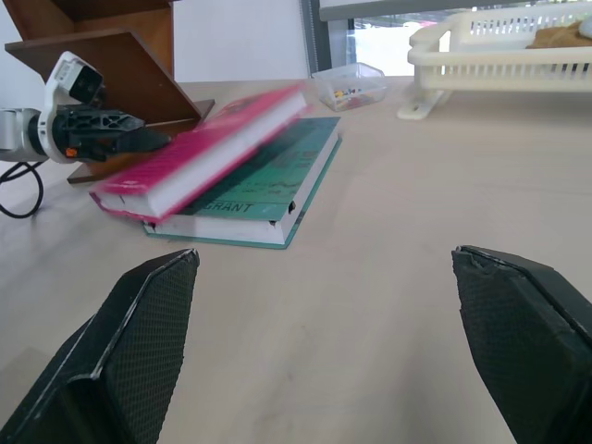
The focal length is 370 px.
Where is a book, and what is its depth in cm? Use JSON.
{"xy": [157, 187], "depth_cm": 31.7}
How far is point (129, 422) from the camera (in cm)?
6.2
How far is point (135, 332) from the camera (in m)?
0.065
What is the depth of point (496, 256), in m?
0.084
